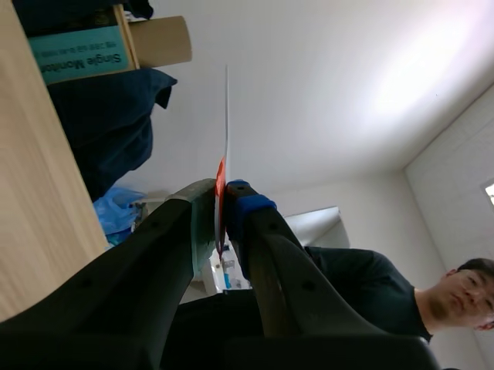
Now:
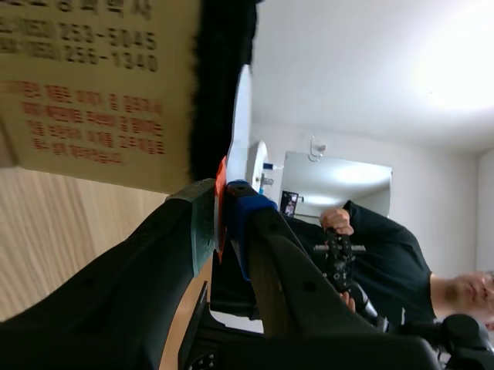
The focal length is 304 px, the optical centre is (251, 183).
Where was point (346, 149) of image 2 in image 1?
[291, 203]
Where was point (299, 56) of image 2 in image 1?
[214, 147]
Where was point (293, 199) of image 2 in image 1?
hidden
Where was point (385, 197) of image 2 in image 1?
[343, 234]
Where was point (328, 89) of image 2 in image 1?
[252, 162]
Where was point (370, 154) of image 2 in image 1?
[313, 200]
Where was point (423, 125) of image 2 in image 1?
[347, 161]
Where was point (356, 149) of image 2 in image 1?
[300, 199]
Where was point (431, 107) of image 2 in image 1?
[346, 147]
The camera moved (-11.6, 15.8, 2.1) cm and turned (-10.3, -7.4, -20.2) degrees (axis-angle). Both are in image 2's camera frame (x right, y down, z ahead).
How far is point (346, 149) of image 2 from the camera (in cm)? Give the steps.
In image 1: (291, 203)
Lens distortion: small
Without the rotation = (291, 203) rotated by (10.3, 7.4, 20.2) degrees = (331, 169)
Disparity in y = 169 - 149 = 20 px
Pixels from centre = 169 - 183 = -14 px
Depth = (focal length * move down - pixels from centre * move ahead) / disparity = (304 * 15.8 - (-14) * 2.1) / 20 = (4803.2 - (-29.4)) / 20 = 4832.6 / 20 = 241.6 cm
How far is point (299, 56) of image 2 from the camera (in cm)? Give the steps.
In image 1: (214, 147)
Lens distortion: small
Without the rotation = (214, 147) rotated by (10.3, 7.4, 20.2) degrees = (277, 87)
Disparity in y = 87 - 56 = 31 px
Pixels from centre = 87 - 183 = -96 px
Depth = (focal length * move down - pixels from centre * move ahead) / disparity = (304 * 15.8 - (-96) * 2.1) / 31 = (4803.2 - (-201.6)) / 31 = 5004.8 / 31 = 161.4 cm
